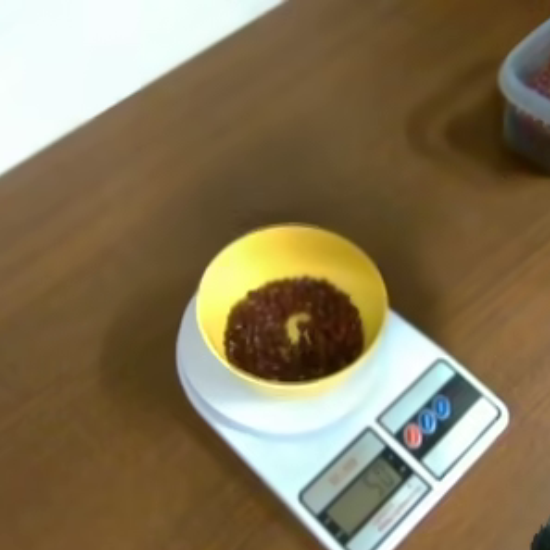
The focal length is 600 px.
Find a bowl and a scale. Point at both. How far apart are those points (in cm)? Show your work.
Bowl: pixel (286, 250), depth ≈ 41.7 cm
Scale: pixel (360, 452), depth ≈ 39.1 cm
Difference in the image plane ≈ 14.3 cm
Depth difference = 41.7 - 39.1 = 2.6 cm
Straight-line distance = √(difference in the image plane² + depth difference²) = √(14.3² + 2.6²) = 14.5 cm
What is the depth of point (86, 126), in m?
0.60
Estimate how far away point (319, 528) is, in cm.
37.0
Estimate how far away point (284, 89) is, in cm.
61.2
